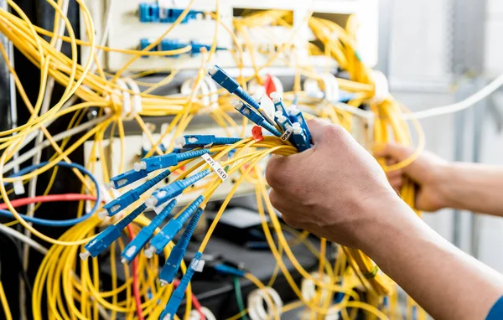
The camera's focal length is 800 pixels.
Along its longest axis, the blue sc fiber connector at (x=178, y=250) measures 5.2 cm.
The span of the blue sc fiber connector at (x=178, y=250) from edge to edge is 0.8 cm.
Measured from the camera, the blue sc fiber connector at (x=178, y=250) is 48.8 cm away.
